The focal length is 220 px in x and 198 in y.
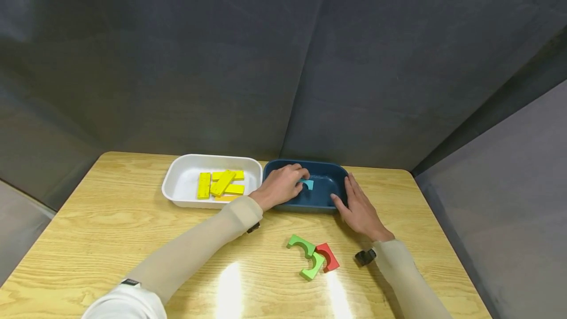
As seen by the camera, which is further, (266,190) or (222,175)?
(222,175)

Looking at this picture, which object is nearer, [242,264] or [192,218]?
[242,264]

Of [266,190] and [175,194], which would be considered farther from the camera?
[175,194]

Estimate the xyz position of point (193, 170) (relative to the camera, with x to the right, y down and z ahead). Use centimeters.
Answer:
(-23.7, 3.7, 62.5)

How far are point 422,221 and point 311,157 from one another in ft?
1.21

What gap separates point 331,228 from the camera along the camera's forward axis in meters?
0.56

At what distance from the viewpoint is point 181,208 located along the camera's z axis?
1.850 feet

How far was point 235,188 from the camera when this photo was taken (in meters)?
0.61

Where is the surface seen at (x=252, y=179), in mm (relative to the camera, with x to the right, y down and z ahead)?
(-70, 68, 650)

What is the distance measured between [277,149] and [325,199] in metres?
0.21

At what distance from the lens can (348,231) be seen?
56.1 cm

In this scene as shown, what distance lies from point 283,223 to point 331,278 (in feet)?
0.56

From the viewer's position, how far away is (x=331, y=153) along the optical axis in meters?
0.66

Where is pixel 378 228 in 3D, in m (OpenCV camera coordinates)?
(0.224, 0.169, 0.474)

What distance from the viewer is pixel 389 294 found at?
0.48 metres

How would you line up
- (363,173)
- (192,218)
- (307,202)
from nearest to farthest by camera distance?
(192,218)
(307,202)
(363,173)

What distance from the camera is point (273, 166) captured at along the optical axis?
611 millimetres

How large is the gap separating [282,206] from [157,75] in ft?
1.48

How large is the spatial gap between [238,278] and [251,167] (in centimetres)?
32.5

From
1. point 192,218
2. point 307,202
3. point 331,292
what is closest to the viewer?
point 331,292

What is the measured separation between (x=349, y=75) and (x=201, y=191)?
18.77 inches

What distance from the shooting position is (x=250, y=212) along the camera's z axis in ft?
1.36

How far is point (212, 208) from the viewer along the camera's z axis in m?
0.57
